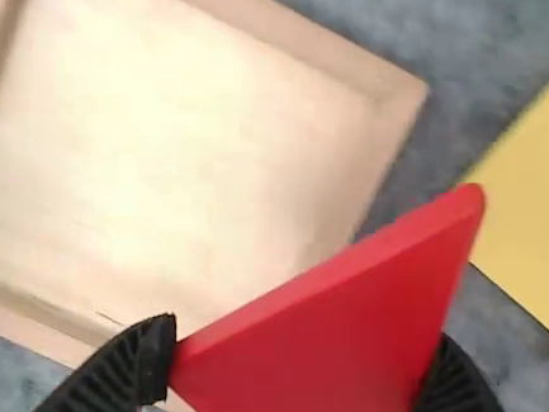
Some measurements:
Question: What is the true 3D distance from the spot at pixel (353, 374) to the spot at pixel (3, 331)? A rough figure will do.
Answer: They're about 122 millimetres apart.

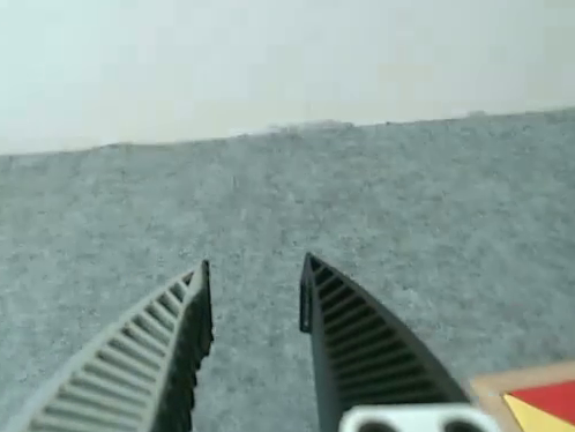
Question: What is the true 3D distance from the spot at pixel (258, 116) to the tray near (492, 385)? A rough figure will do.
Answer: They're about 302 millimetres apart.

